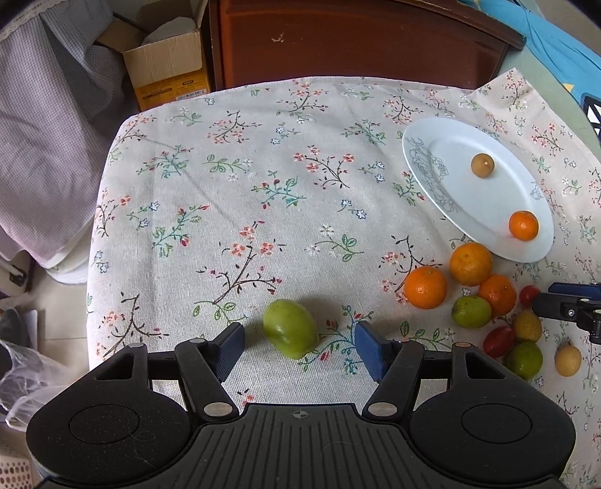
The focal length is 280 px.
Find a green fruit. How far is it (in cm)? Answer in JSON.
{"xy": [289, 333], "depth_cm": 14.8}
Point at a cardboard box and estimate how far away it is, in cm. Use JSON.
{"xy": [169, 72], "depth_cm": 33.0}
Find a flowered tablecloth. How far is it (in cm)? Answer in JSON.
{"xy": [263, 169], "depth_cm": 23.4}
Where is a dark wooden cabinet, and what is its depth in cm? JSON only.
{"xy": [357, 41], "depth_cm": 26.6}
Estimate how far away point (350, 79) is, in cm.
30.8
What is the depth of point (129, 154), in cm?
23.1
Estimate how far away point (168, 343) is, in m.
0.157
